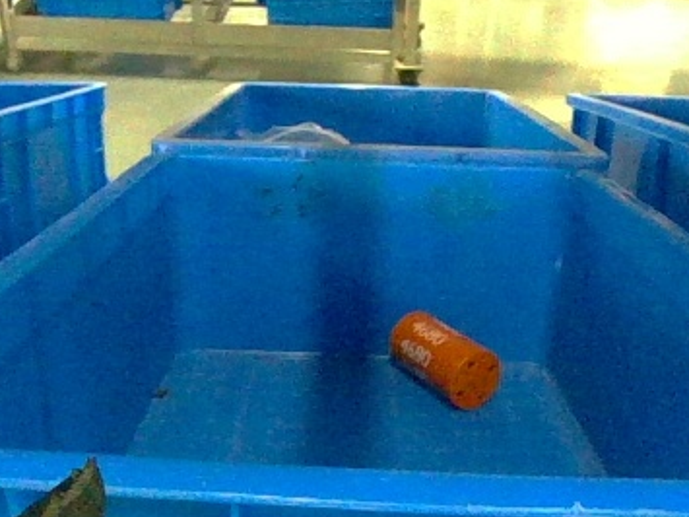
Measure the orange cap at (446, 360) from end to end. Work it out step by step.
True size ≈ 8.7 cm
Endpoints: (395, 326), (494, 392)
Apparent size = √((494 − 395)² + (392 − 326)²) = 119 px
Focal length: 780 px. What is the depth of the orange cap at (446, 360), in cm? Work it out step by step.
Distance = focal length × true size ÷ apparent size = 780 × 8.7 ÷ 119 = 57.0 cm
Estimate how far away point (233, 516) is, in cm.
18.1
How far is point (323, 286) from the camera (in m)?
0.59
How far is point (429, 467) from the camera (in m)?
0.49
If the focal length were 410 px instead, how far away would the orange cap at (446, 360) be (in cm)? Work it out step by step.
Distance = focal length × true size ÷ apparent size = 410 × 8.7 ÷ 119 = 30.0 cm
